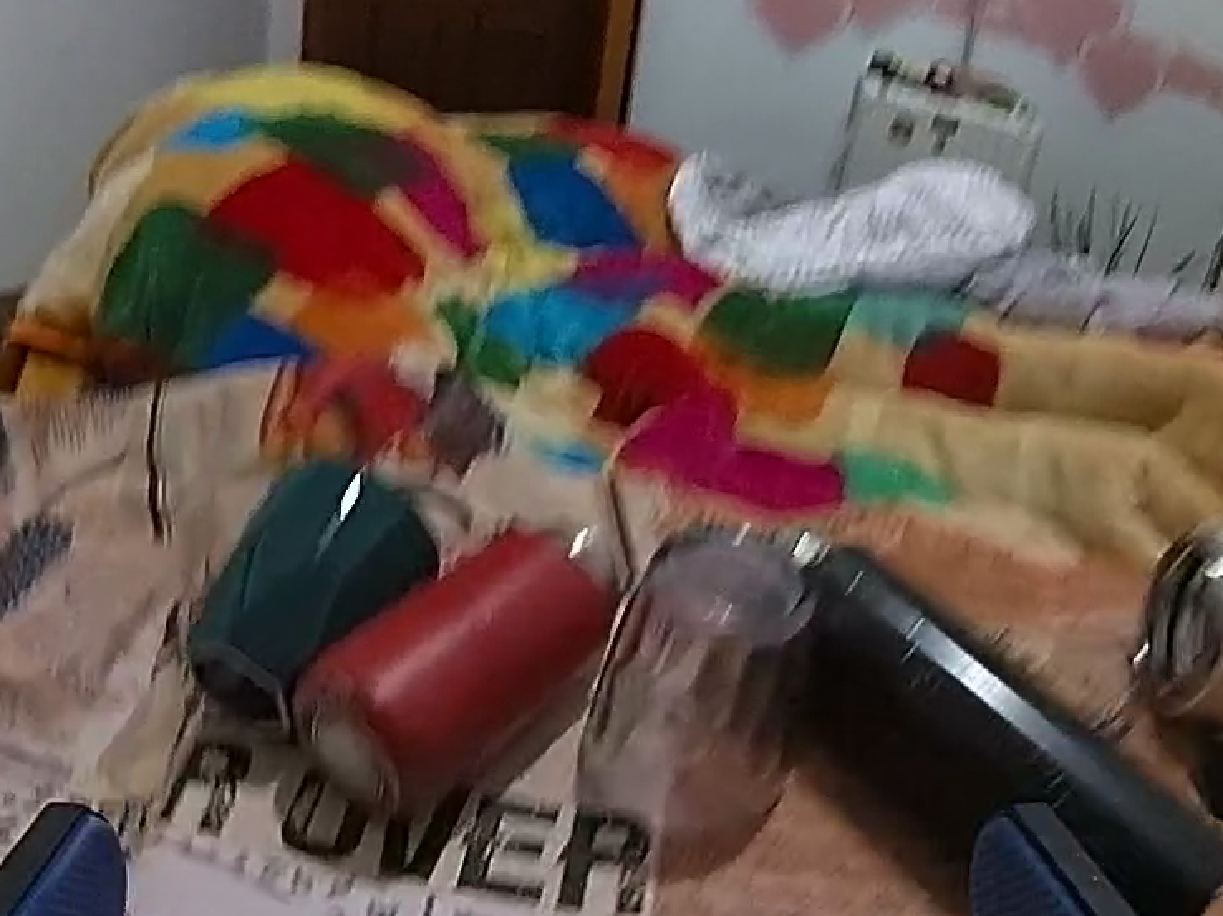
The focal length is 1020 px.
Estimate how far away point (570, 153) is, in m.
1.092
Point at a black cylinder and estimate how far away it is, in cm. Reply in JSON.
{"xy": [1010, 734], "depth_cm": 30.3}
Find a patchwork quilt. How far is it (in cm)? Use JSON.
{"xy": [582, 285], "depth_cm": 91.2}
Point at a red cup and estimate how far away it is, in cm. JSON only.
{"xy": [456, 674], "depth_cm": 32.4}
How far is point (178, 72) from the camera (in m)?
2.159
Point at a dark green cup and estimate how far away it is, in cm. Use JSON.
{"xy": [315, 585], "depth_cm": 34.1}
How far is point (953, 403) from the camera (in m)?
0.804
